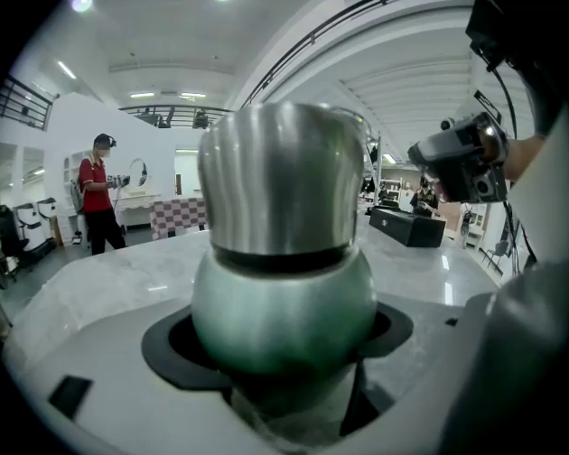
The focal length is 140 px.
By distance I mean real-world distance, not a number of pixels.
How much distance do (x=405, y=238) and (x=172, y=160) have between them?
4.212 m

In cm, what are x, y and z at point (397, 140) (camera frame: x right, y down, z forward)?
(360.7, -274.9, 311.7)

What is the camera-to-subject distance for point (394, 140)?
124.39 inches

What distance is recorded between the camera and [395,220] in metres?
0.382

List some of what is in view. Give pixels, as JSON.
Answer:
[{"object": "steel lid", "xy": [280, 181]}]

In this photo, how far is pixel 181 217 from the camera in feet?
4.215

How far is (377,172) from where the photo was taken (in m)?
1.575

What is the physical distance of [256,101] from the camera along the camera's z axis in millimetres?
2349

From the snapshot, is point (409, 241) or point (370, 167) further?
point (370, 167)

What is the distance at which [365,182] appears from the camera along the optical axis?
179.6 cm

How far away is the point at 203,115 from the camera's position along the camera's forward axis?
13.133ft

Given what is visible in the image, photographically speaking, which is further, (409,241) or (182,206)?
(182,206)

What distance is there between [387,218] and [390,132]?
14.351ft

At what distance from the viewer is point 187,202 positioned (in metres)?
1.290

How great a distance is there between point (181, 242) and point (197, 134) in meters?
5.994

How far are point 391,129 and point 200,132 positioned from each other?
633.7 cm

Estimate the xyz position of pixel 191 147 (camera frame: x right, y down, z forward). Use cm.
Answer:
(-362.7, -311.1, 425.8)
